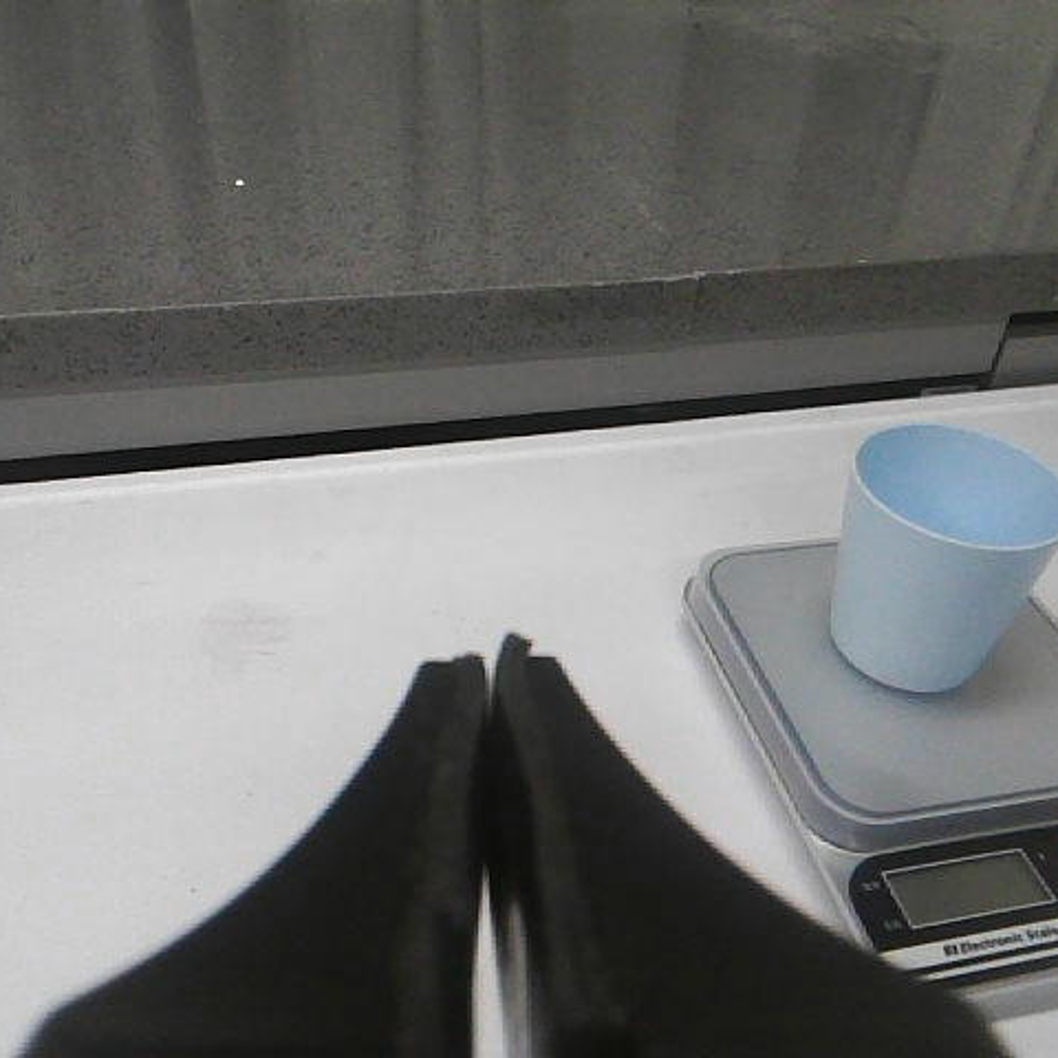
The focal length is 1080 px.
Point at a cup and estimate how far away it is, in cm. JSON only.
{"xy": [937, 558], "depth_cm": 37.0}
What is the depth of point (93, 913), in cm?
37.2
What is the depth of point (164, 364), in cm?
53.8
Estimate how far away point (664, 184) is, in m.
0.684
